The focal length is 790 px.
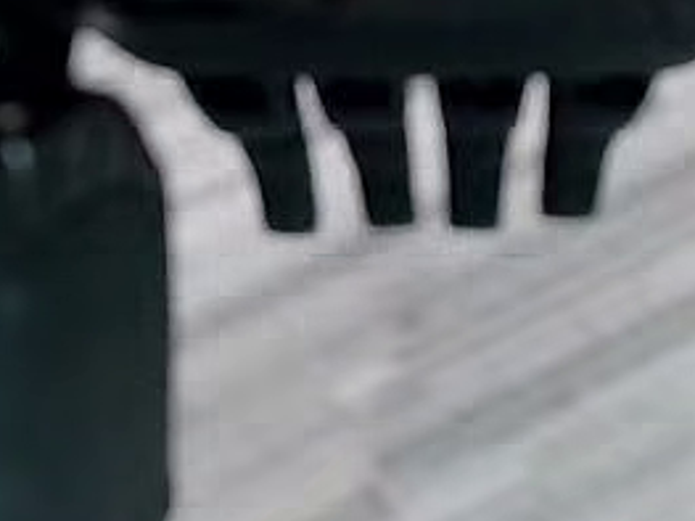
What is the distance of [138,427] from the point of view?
0.09m

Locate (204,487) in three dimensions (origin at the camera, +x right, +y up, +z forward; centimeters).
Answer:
(-11.2, -18.4, 67.7)

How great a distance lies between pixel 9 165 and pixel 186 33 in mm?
18

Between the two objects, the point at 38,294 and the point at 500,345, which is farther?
the point at 500,345

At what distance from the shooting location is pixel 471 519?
0.61 m

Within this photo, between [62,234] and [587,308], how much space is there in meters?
0.61

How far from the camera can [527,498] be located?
59.9 cm

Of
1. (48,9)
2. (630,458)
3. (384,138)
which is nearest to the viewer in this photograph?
(48,9)

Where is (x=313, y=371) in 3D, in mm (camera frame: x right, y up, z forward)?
(-27, -93, 687)

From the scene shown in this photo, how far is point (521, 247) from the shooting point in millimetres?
675

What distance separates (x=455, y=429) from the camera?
2.081ft

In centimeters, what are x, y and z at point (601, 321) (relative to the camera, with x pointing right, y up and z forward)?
(20.8, -5.0, 63.2)

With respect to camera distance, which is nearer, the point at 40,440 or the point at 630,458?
the point at 40,440

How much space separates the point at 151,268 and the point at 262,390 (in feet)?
2.02

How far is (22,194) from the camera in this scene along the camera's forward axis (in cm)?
7.2

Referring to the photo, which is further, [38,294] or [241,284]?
[241,284]

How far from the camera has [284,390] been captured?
68.9 cm

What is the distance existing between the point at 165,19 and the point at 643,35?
0.04m

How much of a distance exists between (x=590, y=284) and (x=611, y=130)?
56.6 cm

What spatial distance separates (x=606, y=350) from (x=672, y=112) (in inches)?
9.08

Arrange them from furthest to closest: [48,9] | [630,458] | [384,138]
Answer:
[630,458], [384,138], [48,9]

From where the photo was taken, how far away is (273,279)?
2.396 feet

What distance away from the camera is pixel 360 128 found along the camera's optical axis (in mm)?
113
